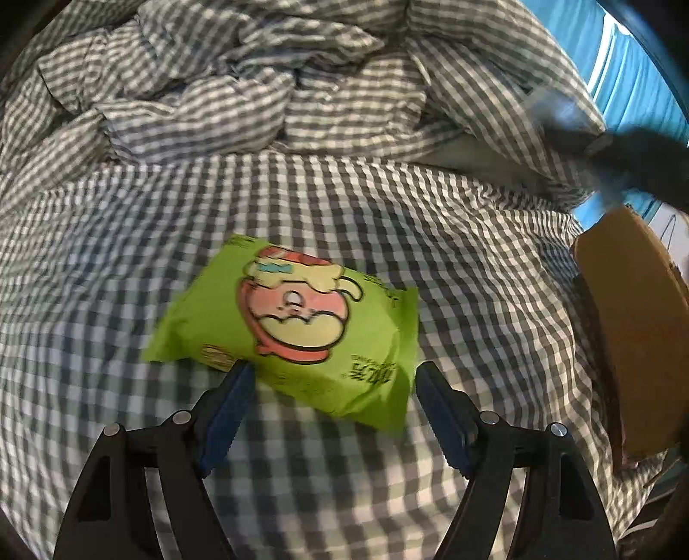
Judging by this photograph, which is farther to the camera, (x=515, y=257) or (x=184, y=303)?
(x=515, y=257)

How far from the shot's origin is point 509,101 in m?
0.183

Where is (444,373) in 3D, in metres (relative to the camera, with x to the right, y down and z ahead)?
(0.069, 0.049, 0.152)

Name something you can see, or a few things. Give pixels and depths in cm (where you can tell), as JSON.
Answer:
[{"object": "checked bedsheet", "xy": [107, 302], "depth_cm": 13.1}, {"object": "crumpled checked duvet", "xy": [241, 86], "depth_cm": 21.8}, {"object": "green snack packet", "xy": [293, 323], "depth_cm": 12.1}, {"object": "brown cardboard box", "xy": [637, 328]}]

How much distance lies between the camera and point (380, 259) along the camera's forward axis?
21.0cm

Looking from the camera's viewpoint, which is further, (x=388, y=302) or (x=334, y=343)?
(x=388, y=302)

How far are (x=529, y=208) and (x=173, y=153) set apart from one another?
0.503m

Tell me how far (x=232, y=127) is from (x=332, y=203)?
148 millimetres

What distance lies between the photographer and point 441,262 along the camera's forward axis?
0.721 feet

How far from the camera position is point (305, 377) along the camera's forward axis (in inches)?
4.45

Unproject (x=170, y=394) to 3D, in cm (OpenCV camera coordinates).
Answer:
(-8.6, 5.2, 11.2)

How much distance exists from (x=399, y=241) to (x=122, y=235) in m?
0.247

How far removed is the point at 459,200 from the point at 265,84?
0.280 metres

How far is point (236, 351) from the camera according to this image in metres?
0.111

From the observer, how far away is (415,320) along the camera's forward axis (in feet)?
0.455

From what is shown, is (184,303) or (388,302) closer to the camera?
(184,303)

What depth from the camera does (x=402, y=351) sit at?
128mm

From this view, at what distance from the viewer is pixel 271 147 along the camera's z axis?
0.980ft
